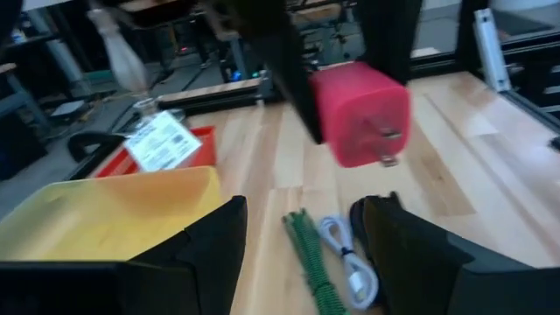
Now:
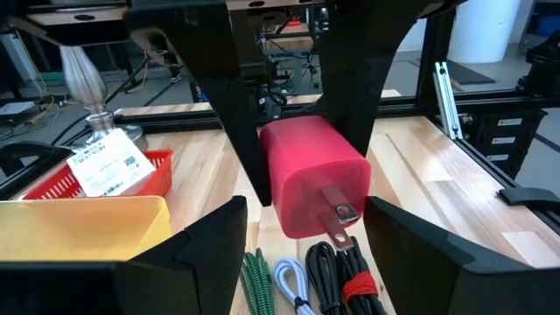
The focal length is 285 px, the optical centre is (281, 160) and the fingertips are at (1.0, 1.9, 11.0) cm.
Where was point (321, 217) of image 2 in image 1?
[369, 145]
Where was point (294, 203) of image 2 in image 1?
[344, 134]
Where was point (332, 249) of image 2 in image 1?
[376, 198]
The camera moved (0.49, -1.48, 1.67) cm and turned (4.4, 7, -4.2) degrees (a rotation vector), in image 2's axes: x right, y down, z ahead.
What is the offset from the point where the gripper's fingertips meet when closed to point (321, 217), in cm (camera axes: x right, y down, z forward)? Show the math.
Same point in image 1: (369, 145)
Lens distortion: small
With the camera's turn undone = (369, 145) rotated by (-4.4, -7, 4.2) degrees = (332, 172)
Shift in y = 172 − 217 = -45 px
Pixels from centre = 172 − 160 = 12 px
Depth = (focal length × move down − pixels from centre × move ahead) ÷ shift = (285 × (-1.48) − 12 × 1.67) ÷ (-45) = (-421.8 − 20.04) ÷ (-45) = -441.84 ÷ (-45) = 9.8 cm
Right of the camera = (x − centre x) × depth ÷ focal length = (321 − 281) × 9.8 ÷ 285 = 1.4 cm
Down from the camera = (y − centre y) × depth ÷ focal length = (217 − 160) × 9.8 ÷ 285 = 2.0 cm
From the fingertips = (right, down, depth) − fingertips = (1.4, 2.0, 9.8) − (1.0, 1.9, 11.0) = (0.4, 0.1, -1.2) cm
Is that point where the fingertips would close? yes
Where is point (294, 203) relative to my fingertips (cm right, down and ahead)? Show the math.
Same point in image 1: (344, 134)
Lens distortion: small
With the camera's turn undone = (344, 134) rotated by (-4.4, -7, 4.2) degrees = (309, 160)
Shift in y = 160 − 203 = -43 px
Pixels from centre = 160 − 160 = 0 px
Depth = (focal length × move down − pixels from centre × move ahead) ÷ shift = (285 × (-1.48) − 0 × 1.67) ÷ (-43) = (-421.8 − 0) ÷ (-43) = -421.8 ÷ (-43) = 9.8 cm
Right of the camera = (x − centre x) × depth ÷ focal length = (294 − 281) × 9.8 ÷ 285 = 0.4 cm
Down from the camera = (y − centre y) × depth ÷ focal length = (203 − 160) × 9.8 ÷ 285 = 1.5 cm
From the fingertips = (right, down, depth) − fingertips = (0.4, 1.5, 9.8) − (1.0, 1.9, 11.0) = (-0.6, -0.4, -1.2) cm
Is that point where the fingertips would close? yes
